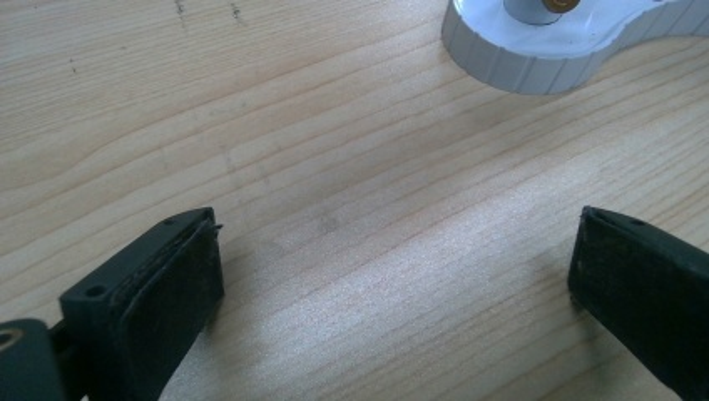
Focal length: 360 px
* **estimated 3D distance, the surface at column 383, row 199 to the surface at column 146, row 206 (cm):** 7
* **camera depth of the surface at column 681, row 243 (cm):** 7
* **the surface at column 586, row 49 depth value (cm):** 12
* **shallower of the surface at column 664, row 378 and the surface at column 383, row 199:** surface at column 664, row 378
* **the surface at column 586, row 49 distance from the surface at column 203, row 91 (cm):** 13
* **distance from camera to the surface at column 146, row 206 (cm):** 11
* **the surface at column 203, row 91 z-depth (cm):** 13
